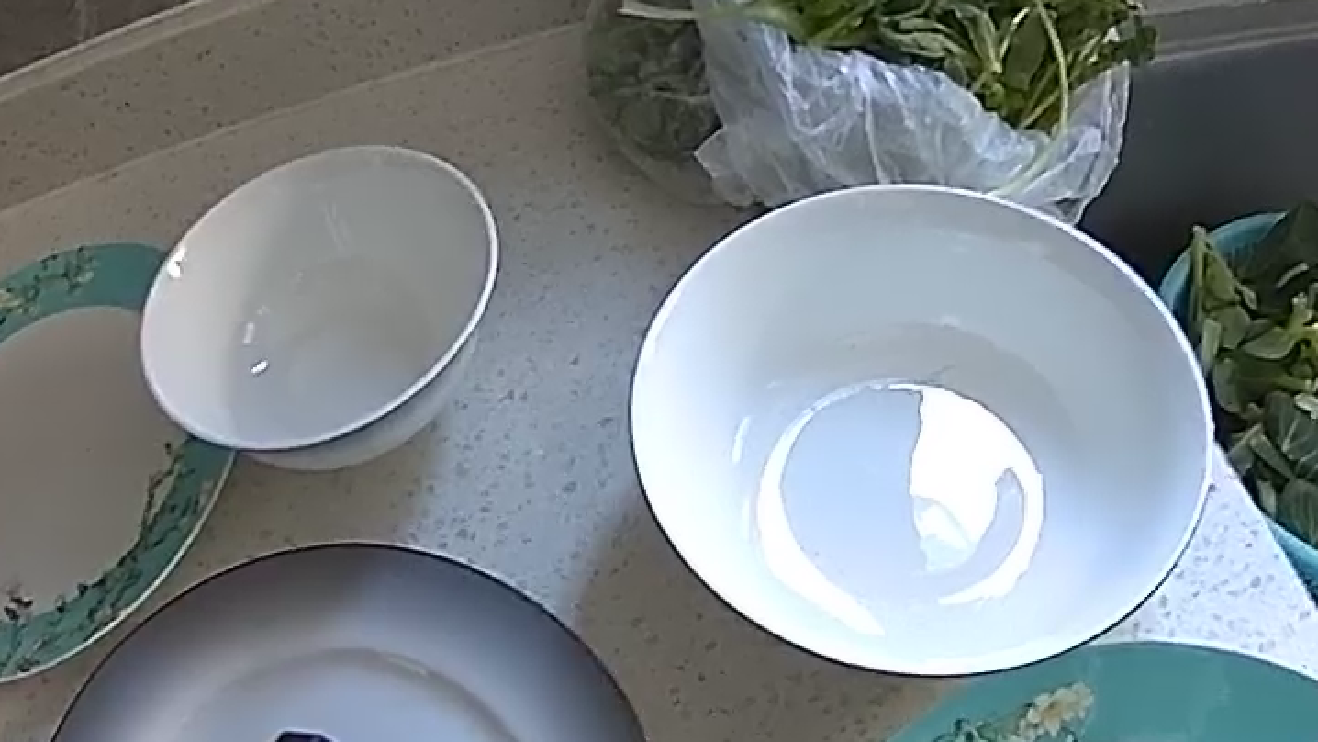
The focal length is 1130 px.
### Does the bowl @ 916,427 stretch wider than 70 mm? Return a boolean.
True

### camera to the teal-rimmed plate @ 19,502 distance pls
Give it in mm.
335

